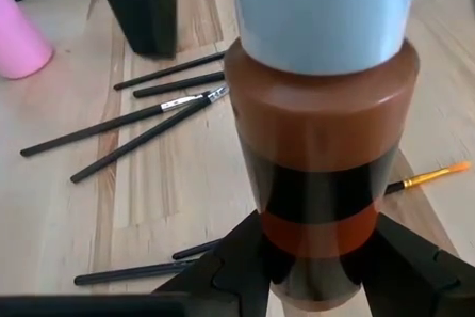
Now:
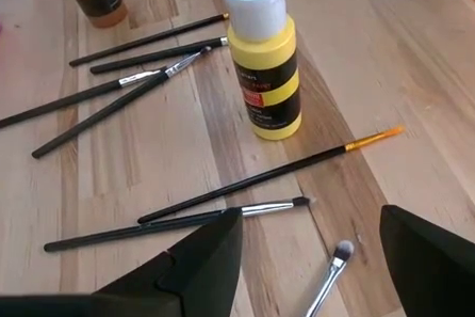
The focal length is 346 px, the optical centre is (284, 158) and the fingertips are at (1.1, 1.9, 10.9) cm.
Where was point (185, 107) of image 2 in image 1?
[228, 133]
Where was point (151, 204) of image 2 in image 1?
[187, 239]
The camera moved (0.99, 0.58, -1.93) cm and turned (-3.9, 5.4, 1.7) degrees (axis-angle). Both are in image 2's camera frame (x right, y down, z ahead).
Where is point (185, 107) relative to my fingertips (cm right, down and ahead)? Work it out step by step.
Match in image 1: (228, 133)
Lens distortion: small
With the camera's turn undone = (228, 133) rotated by (3.9, -5.4, -1.7) degrees = (192, 111)
Shift in x = 192 - 185 = 7 px, too small to triangulate
Estimated depth ~ 24.4 cm
Right of the camera = (x - centre x) * depth / focal length = (185 - 284) * 24.4 / 346 = -7.0 cm
Down from the camera = (y - centre y) * depth / focal length = (107 - 158) * 24.4 / 346 = -3.6 cm
From the fingertips = (right, down, depth) - fingertips = (-7.0, -3.6, 24.4) - (1.1, 1.9, 10.9) = (-8.1, -5.5, 13.5) cm
Between the fingers? no
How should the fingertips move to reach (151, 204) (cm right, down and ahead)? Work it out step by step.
Match in image 1: (187, 239)
Lens distortion: small
With the camera's turn undone = (187, 239) rotated by (3.9, -5.4, -1.7) degrees = (155, 220)
Shift in y = 220 - 204 = 16 px
Pixels from centre = 220 - 158 = 62 px
Depth = (focal length * move down - pixels from centre * move ahead) / shift = (346 * 0.58 - 62 * (-1.93)) / 16 = (200.68 - (-119.66)) / 16 = 320.34 / 16 = 20.0 cm
Right of the camera = (x - centre x) * depth / focal length = (151 - 284) * 20.0 / 346 = -7.7 cm
Down from the camera = (y - centre y) * depth / focal length = (204 - 158) * 20.0 / 346 = 2.7 cm
From the fingertips = (right, down, depth) - fingertips = (-7.7, 2.7, 20.0) - (1.1, 1.9, 10.9) = (-8.8, 0.8, 9.1) cm
Between the fingers? no
